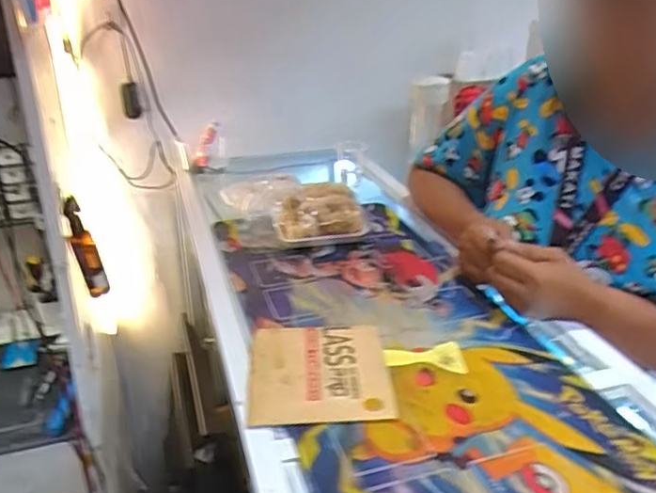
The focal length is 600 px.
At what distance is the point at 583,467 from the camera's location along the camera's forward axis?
50.1cm

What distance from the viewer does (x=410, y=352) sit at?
645 mm

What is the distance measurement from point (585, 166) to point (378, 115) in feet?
2.025

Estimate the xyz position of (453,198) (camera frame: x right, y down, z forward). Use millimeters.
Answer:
(204, -79, 975)

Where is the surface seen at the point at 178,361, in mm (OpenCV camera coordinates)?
(-336, 258, 1342)

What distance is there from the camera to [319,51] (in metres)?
0.924

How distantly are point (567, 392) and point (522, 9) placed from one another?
29.30 inches

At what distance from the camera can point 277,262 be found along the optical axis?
83.1 cm

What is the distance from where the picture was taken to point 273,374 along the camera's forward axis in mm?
613

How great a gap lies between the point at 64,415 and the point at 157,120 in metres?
0.541

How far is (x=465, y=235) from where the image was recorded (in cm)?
76.2

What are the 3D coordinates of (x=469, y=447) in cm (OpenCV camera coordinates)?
(12.3, 17.4, 52.0)

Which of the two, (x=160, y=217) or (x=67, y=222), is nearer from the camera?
(x=67, y=222)

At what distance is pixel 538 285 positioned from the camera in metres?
0.661

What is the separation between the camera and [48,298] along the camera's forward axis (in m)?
1.126

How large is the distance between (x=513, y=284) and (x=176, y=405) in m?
0.887

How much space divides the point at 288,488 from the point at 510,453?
190mm

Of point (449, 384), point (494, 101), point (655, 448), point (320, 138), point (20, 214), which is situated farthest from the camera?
point (320, 138)

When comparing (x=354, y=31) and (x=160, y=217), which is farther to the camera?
(x=160, y=217)

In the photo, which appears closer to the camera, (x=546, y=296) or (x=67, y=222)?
(x=546, y=296)

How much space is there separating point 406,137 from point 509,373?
0.903 metres

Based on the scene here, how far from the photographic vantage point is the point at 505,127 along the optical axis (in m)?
0.850

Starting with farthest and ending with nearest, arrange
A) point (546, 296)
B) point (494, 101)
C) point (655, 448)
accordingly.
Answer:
point (494, 101)
point (546, 296)
point (655, 448)
